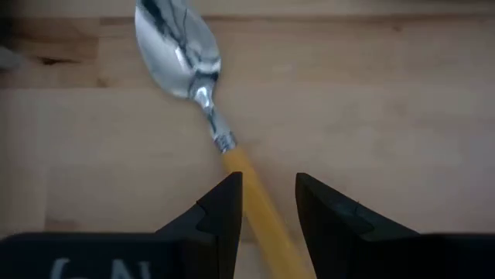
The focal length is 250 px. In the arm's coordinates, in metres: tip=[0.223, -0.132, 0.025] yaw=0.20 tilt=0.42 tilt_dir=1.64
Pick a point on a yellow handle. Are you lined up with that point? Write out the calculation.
Yellow handle: pixel (259, 203)
Going straight down, the gripper lands at: (263, 178)
Offset right in the image ≈ -0.004 m
Offset up in the image ≈ -0.011 m
Image right, in the arm's axes = (cos(yaw), sin(yaw)) = (cos(0.20), sin(0.20)) = (0.980, 0.199)
Image up, in the arm's axes = (-sin(yaw), cos(yaw)) = (-0.199, 0.980)
Move = offset right · image right + offset up · image up = -0.004 · (0.980, 0.199) + (-0.011) · (-0.199, 0.980) = (-0.002, -0.012) m
New position = tip + move = (0.223, -0.132) + (-0.002, -0.012) = (0.221, -0.144) m
Distance to move = √((-0.002)² + (-0.012)²) = 0.012 m
Lined up (within 0.02 m)? 0.012 < 0.02, so yes
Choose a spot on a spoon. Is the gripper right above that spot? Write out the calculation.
Spoon: pixel (203, 92)
Going straight down, the gripper lands at: (263, 178)
Offset right in the image ≈ -0.036 m
Offset up in the image ≈ 0.050 m
Image right, in the arm's axes = (cos(yaw), sin(yaw)) = (cos(0.20), sin(0.20)) = (0.980, 0.199)
Image up, in the arm's axes = (-sin(yaw), cos(yaw)) = (-0.199, 0.980)
Move = offset right · image right + offset up · image up = -0.036 · (0.980, 0.199) + 0.050 · (-0.199, 0.980) = (-0.045, 0.042) m
New position = tip + move = (0.223, -0.132) + (-0.045, 0.042) = (0.178, -0.090) m
Distance to move = √((-0.045)² + 0.042²) = 0.062 m
Lined up (within 0.02 m)? 0.062 ≥ 0.02, so no
